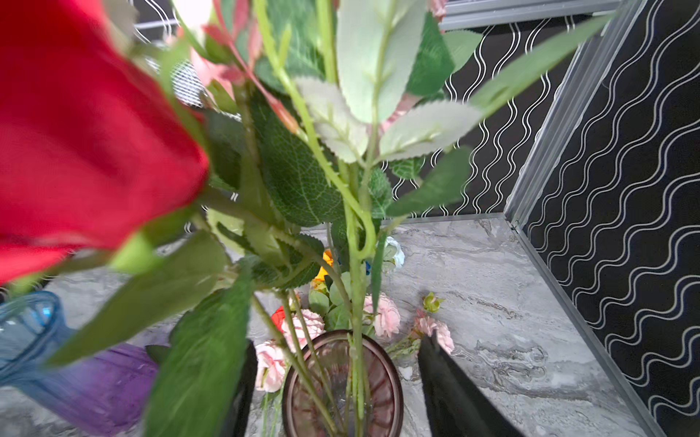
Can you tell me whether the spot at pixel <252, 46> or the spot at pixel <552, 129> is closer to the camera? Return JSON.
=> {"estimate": "spot at pixel <252, 46>"}
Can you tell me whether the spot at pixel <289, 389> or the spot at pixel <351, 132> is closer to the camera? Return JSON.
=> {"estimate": "spot at pixel <351, 132>"}
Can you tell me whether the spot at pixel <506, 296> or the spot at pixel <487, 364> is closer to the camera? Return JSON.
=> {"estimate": "spot at pixel <487, 364>"}
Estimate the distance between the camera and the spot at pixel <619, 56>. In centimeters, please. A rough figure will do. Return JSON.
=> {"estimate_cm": 38}
